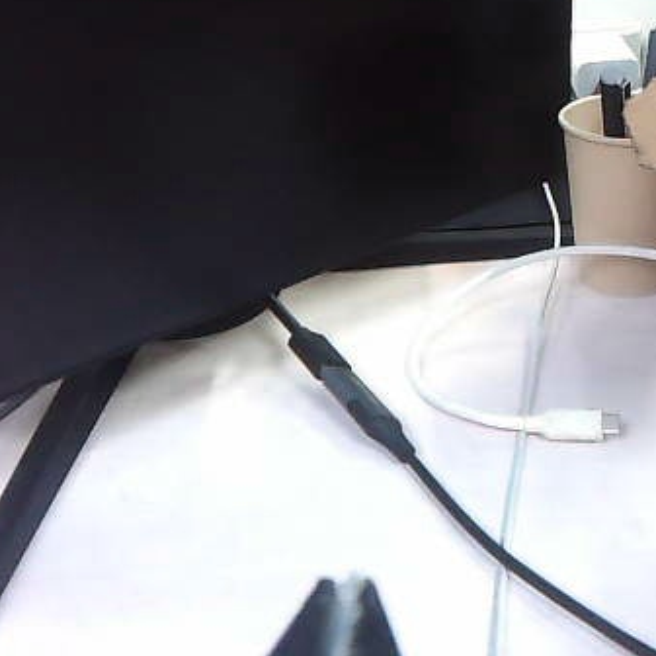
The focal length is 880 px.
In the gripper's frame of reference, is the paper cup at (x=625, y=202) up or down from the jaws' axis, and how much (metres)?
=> Shift 0.117 m down.
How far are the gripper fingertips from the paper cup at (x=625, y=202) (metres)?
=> My estimate: 0.379 m.
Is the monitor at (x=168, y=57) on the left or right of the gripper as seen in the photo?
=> Left for the monitor at (x=168, y=57).
